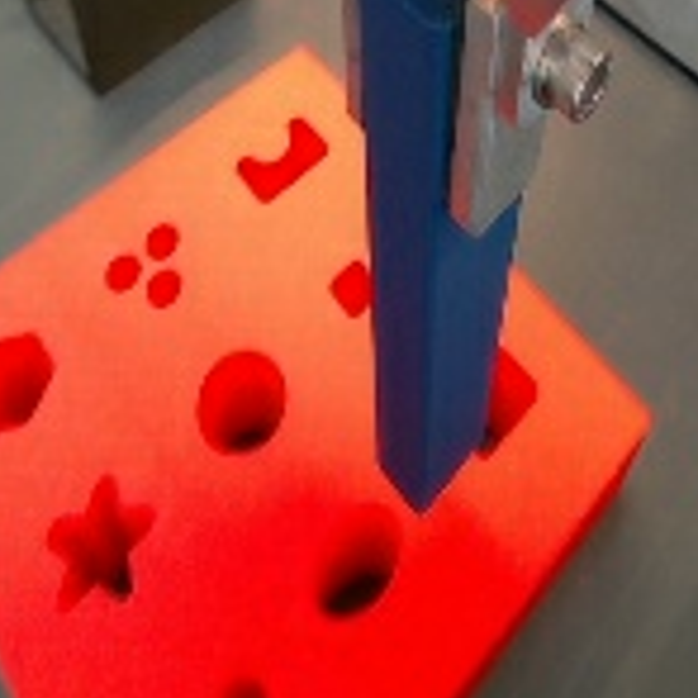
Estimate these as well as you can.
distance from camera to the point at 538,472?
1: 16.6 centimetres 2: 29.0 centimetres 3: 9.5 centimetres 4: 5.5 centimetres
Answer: 2
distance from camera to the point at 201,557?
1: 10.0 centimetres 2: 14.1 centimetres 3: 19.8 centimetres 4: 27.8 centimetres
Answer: 4
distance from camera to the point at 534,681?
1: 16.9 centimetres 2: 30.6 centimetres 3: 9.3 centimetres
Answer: 2
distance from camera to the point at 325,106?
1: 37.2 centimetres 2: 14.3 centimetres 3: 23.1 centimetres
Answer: 1
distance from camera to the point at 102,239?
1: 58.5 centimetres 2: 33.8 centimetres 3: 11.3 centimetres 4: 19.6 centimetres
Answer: 2
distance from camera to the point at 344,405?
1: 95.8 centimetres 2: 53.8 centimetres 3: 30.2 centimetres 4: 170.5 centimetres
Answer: 3
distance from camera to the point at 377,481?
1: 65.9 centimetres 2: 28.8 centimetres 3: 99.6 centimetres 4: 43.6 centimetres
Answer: 2
